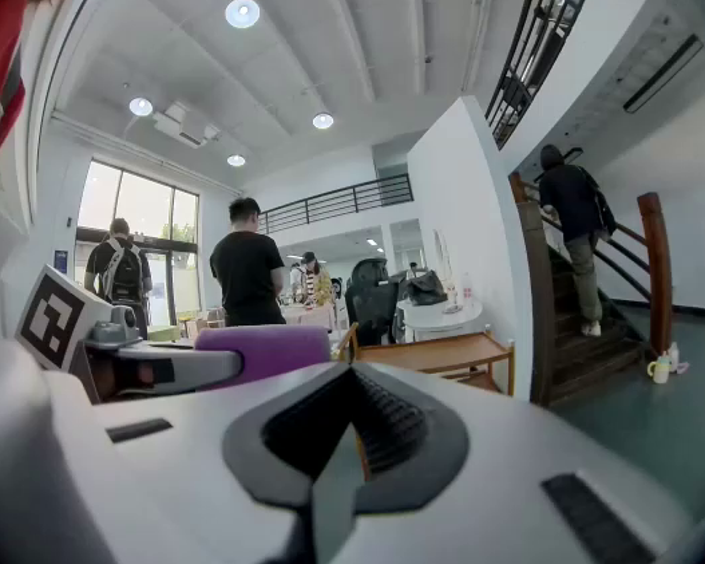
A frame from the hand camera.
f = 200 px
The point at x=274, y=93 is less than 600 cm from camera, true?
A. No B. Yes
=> B. Yes
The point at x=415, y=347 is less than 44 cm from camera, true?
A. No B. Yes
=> A. No
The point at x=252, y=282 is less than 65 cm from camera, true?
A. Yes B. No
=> B. No
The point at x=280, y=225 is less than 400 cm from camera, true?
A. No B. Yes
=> A. No
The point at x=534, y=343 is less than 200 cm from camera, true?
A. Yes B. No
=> A. Yes
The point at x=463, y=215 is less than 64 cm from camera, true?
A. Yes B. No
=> B. No
